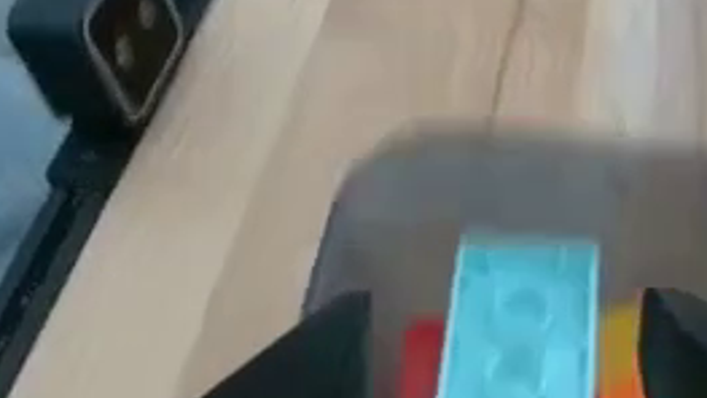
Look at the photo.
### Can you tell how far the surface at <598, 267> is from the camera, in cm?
18.8 centimetres

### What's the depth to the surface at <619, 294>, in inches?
7.8 inches

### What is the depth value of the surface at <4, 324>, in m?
0.259 metres

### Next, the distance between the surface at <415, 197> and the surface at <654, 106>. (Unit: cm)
13.4 centimetres

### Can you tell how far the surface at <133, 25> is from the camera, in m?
0.276 metres

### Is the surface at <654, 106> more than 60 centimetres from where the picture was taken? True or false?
False

